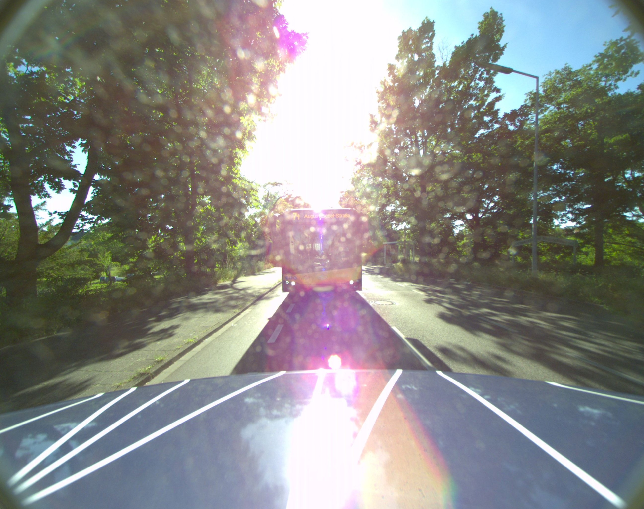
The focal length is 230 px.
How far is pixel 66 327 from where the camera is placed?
4.62m

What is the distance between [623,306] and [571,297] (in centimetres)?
113

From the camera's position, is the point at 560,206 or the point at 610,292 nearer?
the point at 610,292

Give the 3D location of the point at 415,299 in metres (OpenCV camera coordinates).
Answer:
(3.23, 1.49, 7.91)

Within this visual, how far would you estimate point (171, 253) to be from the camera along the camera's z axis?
11.9 m

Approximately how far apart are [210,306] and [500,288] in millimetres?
10750

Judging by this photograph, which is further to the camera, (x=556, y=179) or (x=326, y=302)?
(x=556, y=179)

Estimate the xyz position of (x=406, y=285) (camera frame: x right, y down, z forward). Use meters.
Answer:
(4.17, 1.44, 11.29)

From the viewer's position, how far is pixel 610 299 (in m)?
5.76

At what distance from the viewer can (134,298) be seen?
6736 mm

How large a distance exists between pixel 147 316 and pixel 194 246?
857 cm

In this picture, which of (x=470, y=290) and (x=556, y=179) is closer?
(x=470, y=290)

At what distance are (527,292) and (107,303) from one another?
1278cm

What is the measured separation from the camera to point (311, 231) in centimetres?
705

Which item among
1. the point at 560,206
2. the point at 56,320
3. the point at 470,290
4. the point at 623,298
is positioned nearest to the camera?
the point at 56,320

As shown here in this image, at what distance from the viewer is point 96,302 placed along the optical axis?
544 centimetres

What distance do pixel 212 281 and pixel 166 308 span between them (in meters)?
4.12

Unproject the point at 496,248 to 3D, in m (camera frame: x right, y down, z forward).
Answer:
(17.25, -0.81, 22.49)

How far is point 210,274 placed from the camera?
12657mm

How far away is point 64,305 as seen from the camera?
553 centimetres

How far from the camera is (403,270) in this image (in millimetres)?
14937

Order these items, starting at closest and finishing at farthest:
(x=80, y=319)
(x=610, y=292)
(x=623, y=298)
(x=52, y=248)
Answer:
(x=80, y=319) < (x=623, y=298) < (x=52, y=248) < (x=610, y=292)

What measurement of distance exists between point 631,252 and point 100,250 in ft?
183
